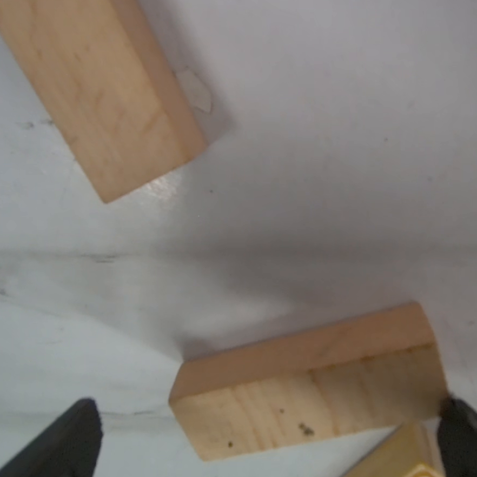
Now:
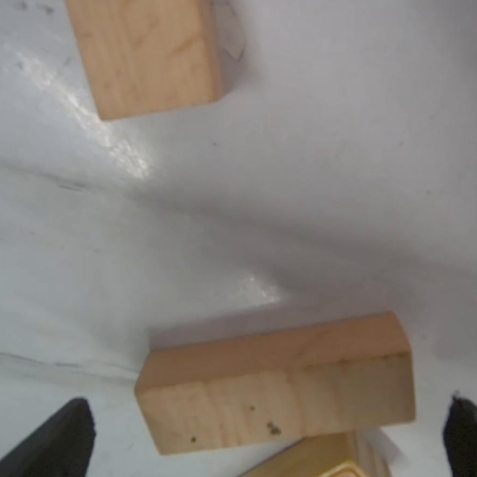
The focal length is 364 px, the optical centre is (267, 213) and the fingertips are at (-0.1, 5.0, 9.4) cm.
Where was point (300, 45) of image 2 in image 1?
[262, 81]
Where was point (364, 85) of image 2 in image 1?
[334, 97]
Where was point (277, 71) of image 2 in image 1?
[249, 111]
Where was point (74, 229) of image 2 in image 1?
[117, 294]
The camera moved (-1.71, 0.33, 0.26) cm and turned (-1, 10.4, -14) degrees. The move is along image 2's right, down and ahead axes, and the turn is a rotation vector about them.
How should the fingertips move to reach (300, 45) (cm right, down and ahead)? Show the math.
Match in image 1: (262, 81)
Lens distortion: small
Corrected for the turn = (262, 81) rotated by (1, -10.4, 14) degrees = (229, 67)
Shift in x = 229 - 300 = -71 px
Pixels from centre = 229 - 267 = -38 px
Depth = (focal length · move right - pixels from centre · move ahead) / shift = (364 · (-1.71) - (-38) · 0.26) / (-71) = (-622.44 - (-9.88)) / (-71) = -612.56 / (-71) = 8.6 cm
Right of the camera ≈ 0.8 cm
Down from the camera ≈ -3.7 cm
Offset = (right, down, depth) - fingertips = (0.8, -3.7, 8.6) - (-0.1, 5.0, 9.4) = (0.9, -8.7, -0.8) cm
Would the fingertips close on that exact spot? no
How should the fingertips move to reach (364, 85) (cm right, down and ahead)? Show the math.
Match in image 1: (334, 97)
Lens distortion: small
Corrected for the turn = (334, 97) rotated by (1, -10.4, 14) degrees = (294, 104)
Shift in x = 294 - 364 = -70 px
Pixels from centre = 294 - 267 = 27 px
Depth = (focal length · move right - pixels from centre · move ahead) / shift = (364 · (-1.71) - 27 · 0.26) / (-70) = (-622.44 - 7.02) / (-70) = -629.46 / (-70) = 9.0 cm
Right of the camera ≈ 2.4 cm
Down from the camera ≈ -3.0 cm
Offset = (right, down, depth) - fingertips = (2.4, -3.0, 9.0) - (-0.1, 5.0, 9.4) = (2.5, -8.0, -0.4) cm
Would the fingertips close on that exact spot? no
